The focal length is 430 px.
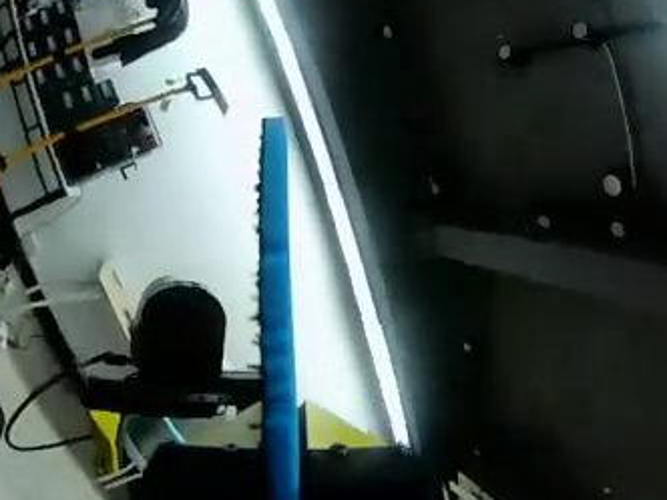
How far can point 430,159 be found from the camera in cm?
335.8

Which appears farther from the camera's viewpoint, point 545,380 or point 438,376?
point 438,376

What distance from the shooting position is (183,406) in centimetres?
29.1

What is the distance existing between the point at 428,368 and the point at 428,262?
1044 mm

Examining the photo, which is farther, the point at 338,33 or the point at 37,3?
the point at 338,33

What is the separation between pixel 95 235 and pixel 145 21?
1.549 m

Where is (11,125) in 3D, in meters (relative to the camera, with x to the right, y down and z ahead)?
(-2.316, -0.935, 2.331)

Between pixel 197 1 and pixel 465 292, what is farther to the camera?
pixel 465 292

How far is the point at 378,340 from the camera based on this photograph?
11.309ft

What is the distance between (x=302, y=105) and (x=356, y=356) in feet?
7.316

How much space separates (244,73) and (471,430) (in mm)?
4205

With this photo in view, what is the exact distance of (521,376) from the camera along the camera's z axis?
3357 millimetres

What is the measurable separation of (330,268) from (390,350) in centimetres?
85.5

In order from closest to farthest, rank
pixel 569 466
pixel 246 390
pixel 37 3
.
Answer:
pixel 246 390
pixel 37 3
pixel 569 466

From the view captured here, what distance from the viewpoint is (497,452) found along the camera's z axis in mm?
3944

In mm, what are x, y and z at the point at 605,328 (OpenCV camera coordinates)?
(1885, 519, 2436)

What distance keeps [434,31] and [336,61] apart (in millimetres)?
792

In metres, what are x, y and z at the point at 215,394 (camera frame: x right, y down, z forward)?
(-0.088, 0.111, 0.301)

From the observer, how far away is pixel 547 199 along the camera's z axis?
251.0 centimetres

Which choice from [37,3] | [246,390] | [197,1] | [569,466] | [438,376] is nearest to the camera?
[246,390]

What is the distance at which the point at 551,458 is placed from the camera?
3.214 m

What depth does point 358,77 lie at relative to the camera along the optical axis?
310.5 cm

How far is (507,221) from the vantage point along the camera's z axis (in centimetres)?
284.9
